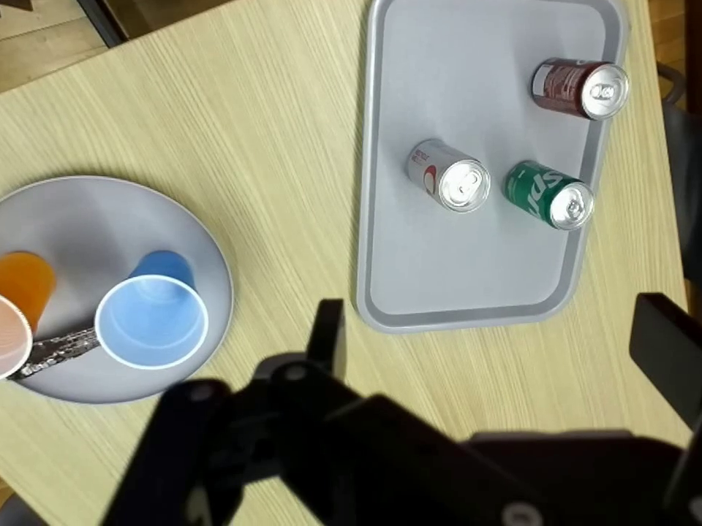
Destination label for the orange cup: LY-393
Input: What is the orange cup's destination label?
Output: It's LY-393.
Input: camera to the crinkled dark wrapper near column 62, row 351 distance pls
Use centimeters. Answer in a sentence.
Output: Seen from the camera, the crinkled dark wrapper near column 62, row 351 lies at a depth of 58.1 cm.
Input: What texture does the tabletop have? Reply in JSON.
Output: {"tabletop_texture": "wood grain"}
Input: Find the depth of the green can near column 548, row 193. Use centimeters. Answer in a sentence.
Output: The z-distance from the camera to the green can near column 548, row 193 is 55.1 cm.
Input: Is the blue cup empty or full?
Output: The blue cup is empty.
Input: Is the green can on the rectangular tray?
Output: Yes, it is.
